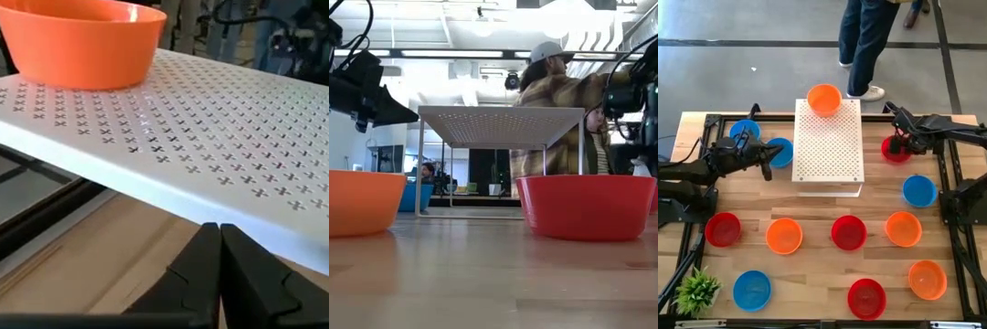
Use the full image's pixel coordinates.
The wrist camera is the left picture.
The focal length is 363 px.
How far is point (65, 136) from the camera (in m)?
0.188
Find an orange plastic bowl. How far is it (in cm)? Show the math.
Position in the image: (78, 40)
Opposite edges: (2, 35), (155, 49)
Size in pixels = √((155 - 2)² + (49 - 35)²) = 154 px
True size ≈ 10.0 cm
Distance from the camera = focal length × true size / size in pixels = 363 × 10.0 / 154 = 23.6 cm
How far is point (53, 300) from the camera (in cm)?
29.3
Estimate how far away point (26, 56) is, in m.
0.235
